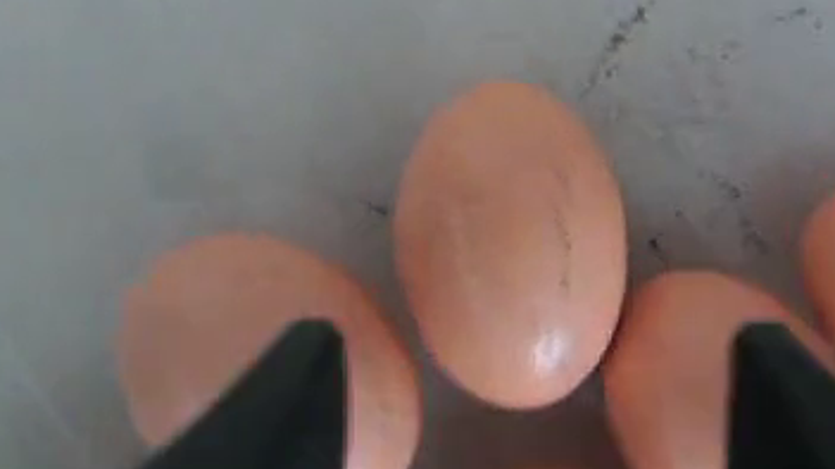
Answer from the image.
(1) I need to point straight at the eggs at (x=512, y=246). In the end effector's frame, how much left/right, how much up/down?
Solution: Left: 0.2 inches and down: 0.8 inches.
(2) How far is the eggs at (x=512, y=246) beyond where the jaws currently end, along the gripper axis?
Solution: Approx. 2.9 inches.
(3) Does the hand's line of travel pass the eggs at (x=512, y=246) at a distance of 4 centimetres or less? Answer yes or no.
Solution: Yes.
